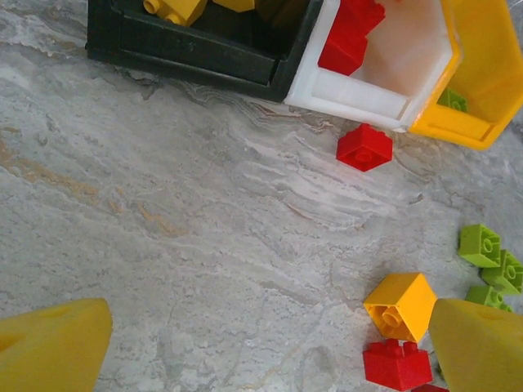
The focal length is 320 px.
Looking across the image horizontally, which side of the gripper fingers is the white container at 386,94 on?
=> right
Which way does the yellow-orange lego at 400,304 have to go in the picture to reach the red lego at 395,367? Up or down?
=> down
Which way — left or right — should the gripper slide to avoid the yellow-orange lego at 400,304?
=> left
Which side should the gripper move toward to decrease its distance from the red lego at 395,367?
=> right
